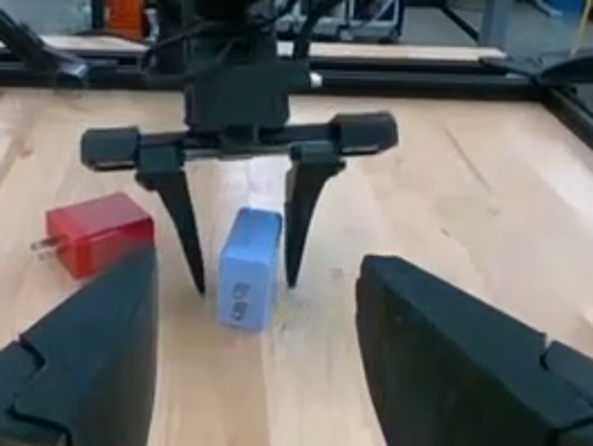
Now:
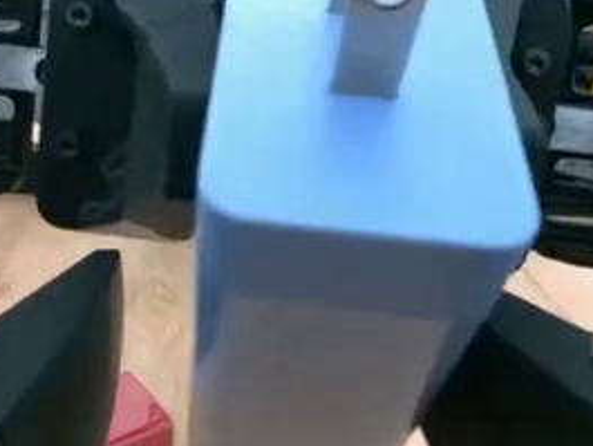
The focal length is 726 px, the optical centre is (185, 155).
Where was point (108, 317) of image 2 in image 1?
on the gripper
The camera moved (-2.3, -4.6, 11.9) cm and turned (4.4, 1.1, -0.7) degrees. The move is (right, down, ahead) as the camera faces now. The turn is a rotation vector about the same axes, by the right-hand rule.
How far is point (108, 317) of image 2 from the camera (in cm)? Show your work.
Same point in image 1: it moves with the camera, so can't triangulate
Estimated depth ≈ 9.1 cm
